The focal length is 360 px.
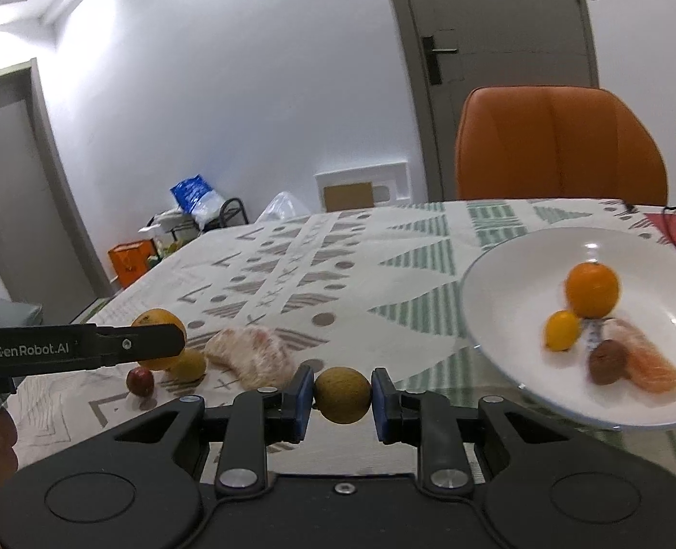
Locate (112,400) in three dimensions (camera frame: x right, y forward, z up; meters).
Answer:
(-0.196, 0.253, -0.106)

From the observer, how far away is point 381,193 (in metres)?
1.700

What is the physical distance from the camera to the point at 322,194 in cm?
175.7

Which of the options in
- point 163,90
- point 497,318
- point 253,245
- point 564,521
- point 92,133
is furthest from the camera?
point 92,133

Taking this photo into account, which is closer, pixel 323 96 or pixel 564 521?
pixel 564 521

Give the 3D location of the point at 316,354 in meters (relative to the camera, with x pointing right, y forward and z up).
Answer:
(-0.016, 0.258, -0.058)

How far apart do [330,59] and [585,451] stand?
175.4cm

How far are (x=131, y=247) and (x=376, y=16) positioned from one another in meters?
2.059

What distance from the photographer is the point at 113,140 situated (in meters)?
1.988

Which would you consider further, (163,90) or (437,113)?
(163,90)

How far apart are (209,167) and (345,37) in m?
1.041

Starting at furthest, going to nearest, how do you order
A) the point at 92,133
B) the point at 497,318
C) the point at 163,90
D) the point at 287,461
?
the point at 92,133, the point at 163,90, the point at 497,318, the point at 287,461

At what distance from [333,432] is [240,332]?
11.9 centimetres

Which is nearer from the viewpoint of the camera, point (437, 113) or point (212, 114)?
point (437, 113)

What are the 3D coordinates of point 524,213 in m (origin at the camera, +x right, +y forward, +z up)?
(0.225, 0.391, 0.076)

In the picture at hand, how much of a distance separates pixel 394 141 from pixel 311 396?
5.367ft

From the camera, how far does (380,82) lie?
1.466 m

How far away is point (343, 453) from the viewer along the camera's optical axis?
0.583ft

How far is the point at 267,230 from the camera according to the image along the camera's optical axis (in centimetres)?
53.5

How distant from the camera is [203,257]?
500 mm

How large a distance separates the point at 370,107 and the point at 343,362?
154.5 centimetres

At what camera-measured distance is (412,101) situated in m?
1.470

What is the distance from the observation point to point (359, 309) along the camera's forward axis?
0.950 ft
